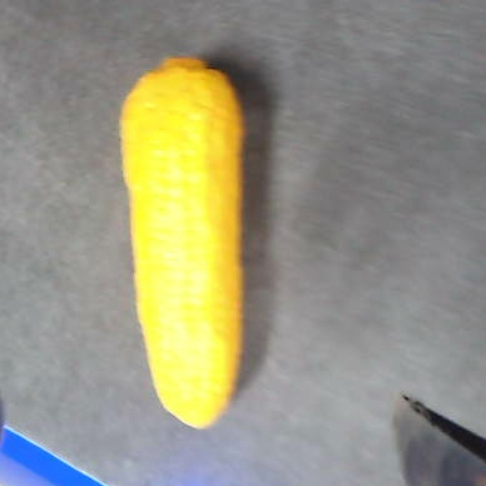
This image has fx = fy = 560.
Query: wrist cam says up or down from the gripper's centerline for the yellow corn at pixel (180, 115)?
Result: up
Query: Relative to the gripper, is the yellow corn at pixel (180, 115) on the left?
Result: yes
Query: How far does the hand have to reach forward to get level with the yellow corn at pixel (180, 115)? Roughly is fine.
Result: 10 cm
